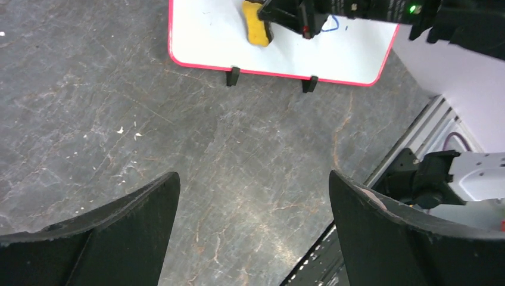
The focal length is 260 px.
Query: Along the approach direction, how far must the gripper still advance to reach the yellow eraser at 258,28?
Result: 31.2 cm
